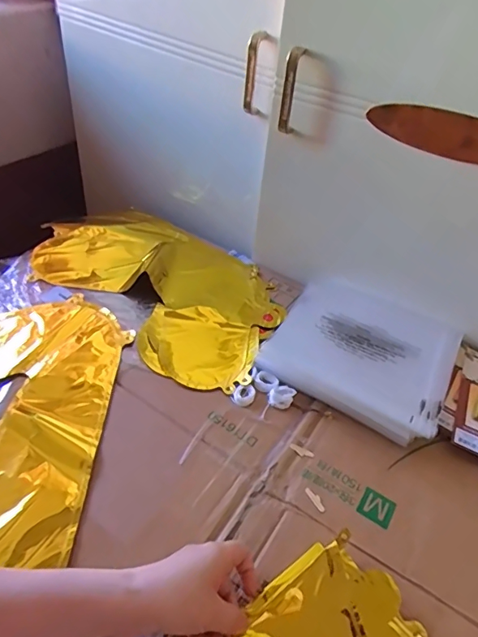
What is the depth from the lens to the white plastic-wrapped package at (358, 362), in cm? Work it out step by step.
Edges: (262, 345), (437, 432)
Physical size parallel to the image plane ≈ 25.4 cm
Apparent size = √((437 - 262)² + (432 - 345)²) = 195 px
Focal length ≈ 480 px
Depth = focal length × physical size / apparent size = 480 × 25.4 / 195 = 62.5 cm
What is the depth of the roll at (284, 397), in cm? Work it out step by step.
Edges: (268, 393), (297, 393)
Physical size parallel to the image plane ≈ 3.5 cm
Apparent size = 297 - 268 = 29 px
Depth = focal length × physical size / apparent size = 480 × 3.5 / 29 = 57.9 cm
